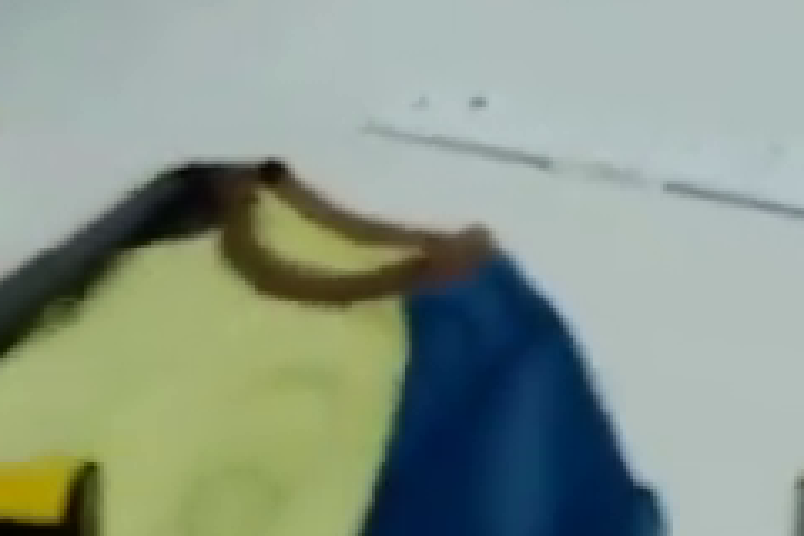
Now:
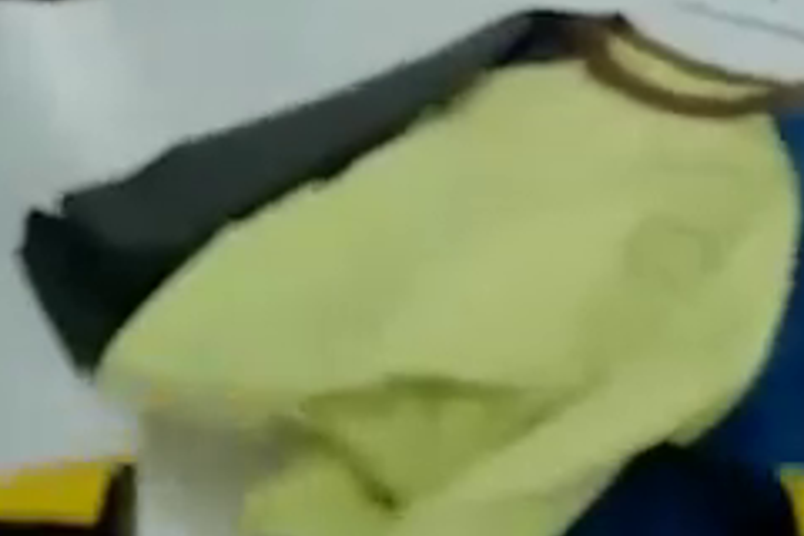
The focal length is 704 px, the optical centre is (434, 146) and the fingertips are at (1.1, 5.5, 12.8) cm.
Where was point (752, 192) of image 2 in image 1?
[342, 421]
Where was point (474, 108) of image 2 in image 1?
[92, 307]
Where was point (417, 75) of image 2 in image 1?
[51, 265]
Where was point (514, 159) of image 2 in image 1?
[104, 379]
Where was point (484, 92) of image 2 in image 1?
[111, 282]
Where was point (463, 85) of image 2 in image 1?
[97, 273]
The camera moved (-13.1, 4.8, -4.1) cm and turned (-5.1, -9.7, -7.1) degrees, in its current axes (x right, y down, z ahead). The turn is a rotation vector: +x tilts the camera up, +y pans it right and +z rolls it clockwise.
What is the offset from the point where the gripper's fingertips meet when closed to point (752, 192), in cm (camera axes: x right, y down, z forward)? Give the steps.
In image 1: (342, 421)
Lens distortion: too large to triangulate
Depth by eye ≈ 26.1 cm
Right of the camera ≈ 12.7 cm
Down from the camera ≈ 1.8 cm
From the fingertips = (right, down, depth) - fingertips = (12.7, 1.8, 26.1) - (1.1, 5.5, 12.8) = (11.6, -3.7, 13.3) cm
If I closed now, would that point be between the fingertips? no
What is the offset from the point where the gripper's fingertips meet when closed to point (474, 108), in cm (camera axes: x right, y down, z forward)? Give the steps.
In image 1: (92, 307)
Lens distortion: too large to triangulate
Depth by eye ≈ 36.0 cm
Right of the camera = (x - centre x) * depth / focal length = (474 - 434) * 36.0 / 704 = 2.0 cm
Down from the camera = (y - centre y) * depth / focal length = (108 - 146) * 36.0 / 704 = -1.9 cm
From the fingertips = (right, down, depth) - fingertips = (2.0, -1.9, 36.0) - (1.1, 5.5, 12.8) = (0.9, -7.4, 23.2) cm
If I closed now, would that point be between the fingertips? no
